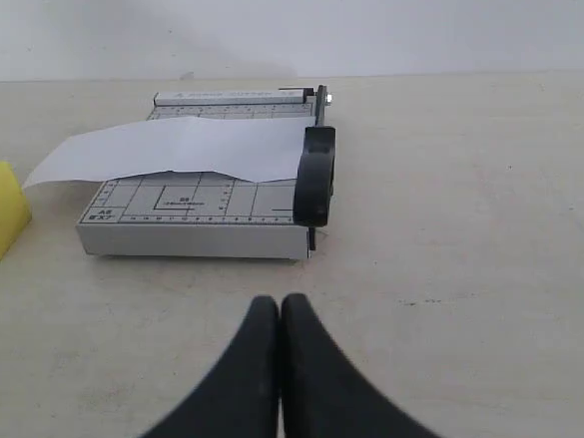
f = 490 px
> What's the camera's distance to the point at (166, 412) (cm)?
29.0 cm
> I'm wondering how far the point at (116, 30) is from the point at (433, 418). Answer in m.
0.597 m
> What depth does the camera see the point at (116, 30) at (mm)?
641 mm
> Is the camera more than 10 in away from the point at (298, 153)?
Yes
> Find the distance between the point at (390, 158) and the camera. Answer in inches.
19.2 in
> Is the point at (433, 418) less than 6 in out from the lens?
No
